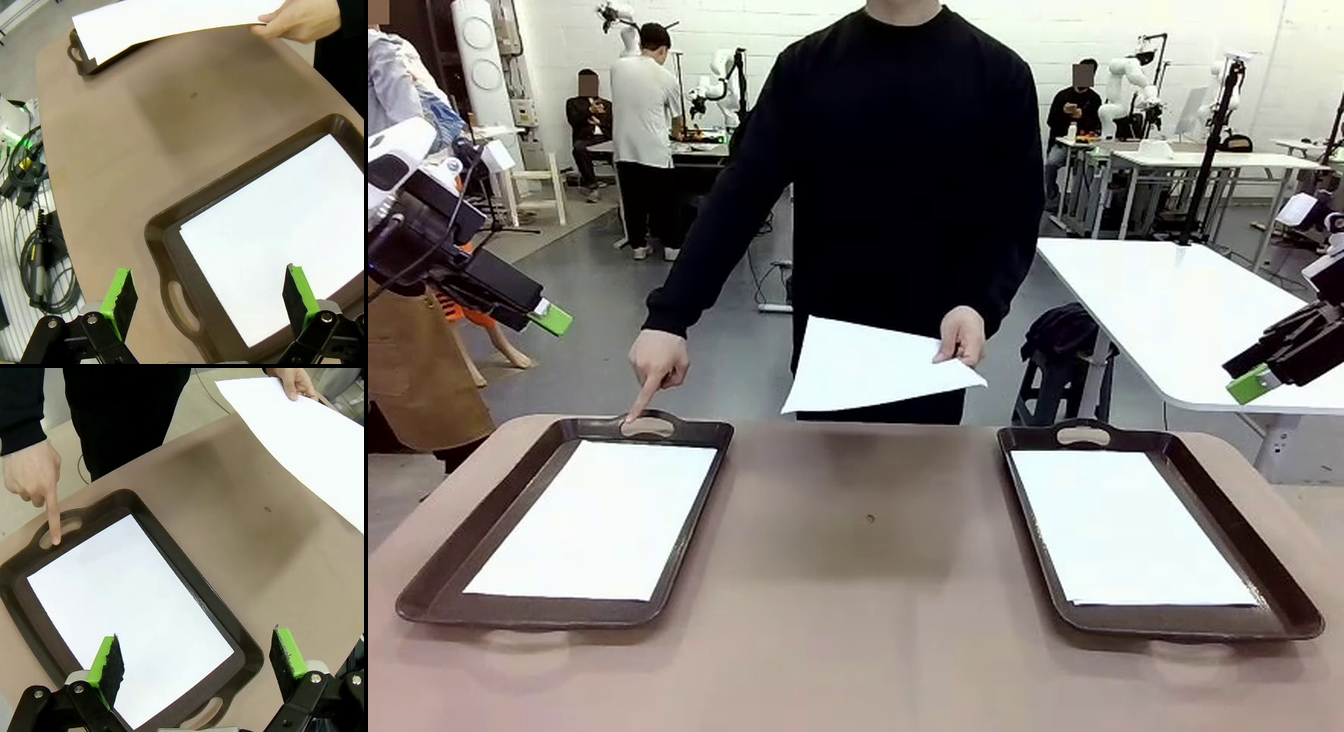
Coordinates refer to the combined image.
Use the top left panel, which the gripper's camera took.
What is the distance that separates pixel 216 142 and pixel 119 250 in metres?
0.253

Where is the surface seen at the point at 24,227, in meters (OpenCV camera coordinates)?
(-0.481, 0.133, 0.727)

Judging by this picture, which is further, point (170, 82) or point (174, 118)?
point (170, 82)

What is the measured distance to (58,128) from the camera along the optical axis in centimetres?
61.5

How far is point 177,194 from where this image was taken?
463 millimetres

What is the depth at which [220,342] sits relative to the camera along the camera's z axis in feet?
1.150

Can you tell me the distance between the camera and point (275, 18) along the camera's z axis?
325 mm

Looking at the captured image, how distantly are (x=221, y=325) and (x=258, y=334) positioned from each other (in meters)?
0.055

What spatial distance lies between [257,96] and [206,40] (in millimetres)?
217

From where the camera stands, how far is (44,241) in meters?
0.659

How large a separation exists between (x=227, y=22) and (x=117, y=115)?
0.323 m

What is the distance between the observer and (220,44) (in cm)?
56.7

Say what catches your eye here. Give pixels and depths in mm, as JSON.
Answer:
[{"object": "white sheet", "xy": [290, 231], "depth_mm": 381}, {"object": "dark brown tray", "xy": [162, 227], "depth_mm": 434}, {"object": "brown table", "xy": [115, 136], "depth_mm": 550}]

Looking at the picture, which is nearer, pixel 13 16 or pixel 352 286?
pixel 352 286

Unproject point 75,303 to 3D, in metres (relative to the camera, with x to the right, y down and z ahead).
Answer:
(-0.268, 0.292, 0.595)

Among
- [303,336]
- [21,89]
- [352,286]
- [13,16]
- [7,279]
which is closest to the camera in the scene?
[303,336]

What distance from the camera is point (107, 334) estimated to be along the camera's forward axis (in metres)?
0.086

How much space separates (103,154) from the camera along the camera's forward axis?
0.543 metres
